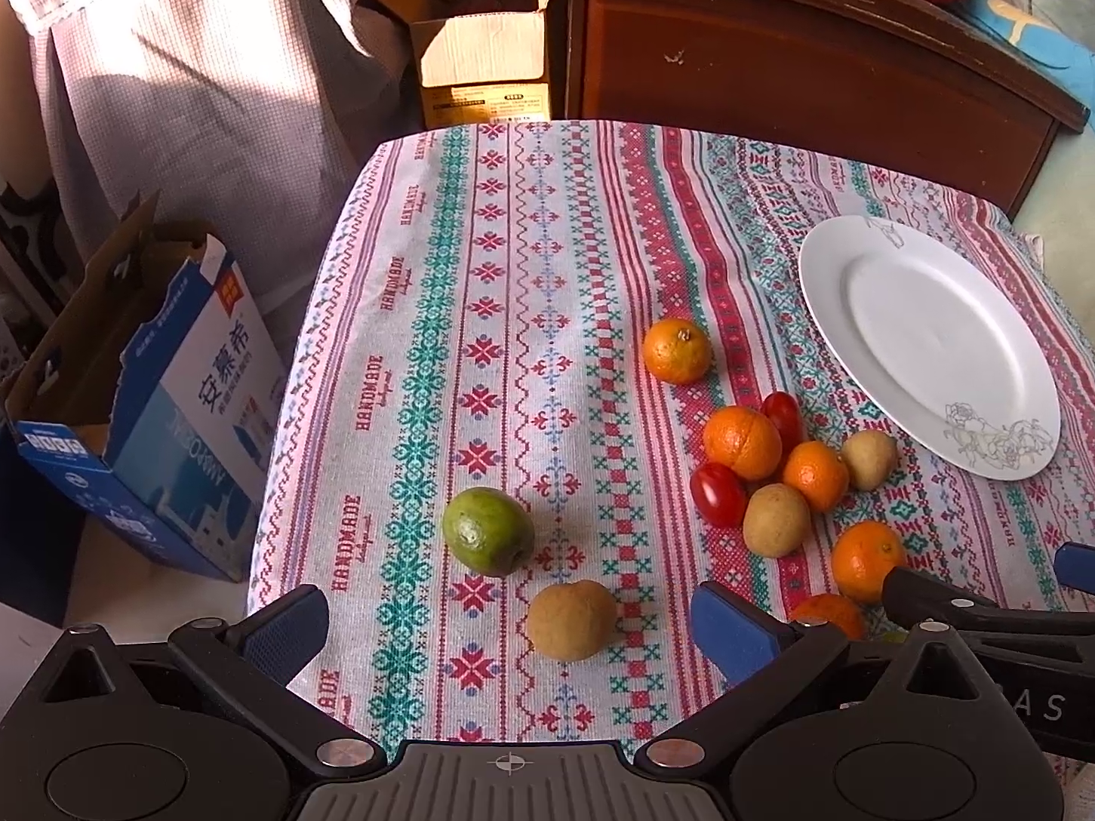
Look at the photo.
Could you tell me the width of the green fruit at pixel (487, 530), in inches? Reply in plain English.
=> Edge to edge, the green fruit at pixel (487, 530) spans 1.1 inches.
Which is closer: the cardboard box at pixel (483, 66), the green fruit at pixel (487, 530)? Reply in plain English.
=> Of the two, the cardboard box at pixel (483, 66) and the green fruit at pixel (487, 530), the one nearest the camera is the green fruit.
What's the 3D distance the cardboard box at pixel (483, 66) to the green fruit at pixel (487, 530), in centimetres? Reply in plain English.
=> Measured in 3D, the distance from the cardboard box at pixel (483, 66) to the green fruit at pixel (487, 530) is 46.3 centimetres.
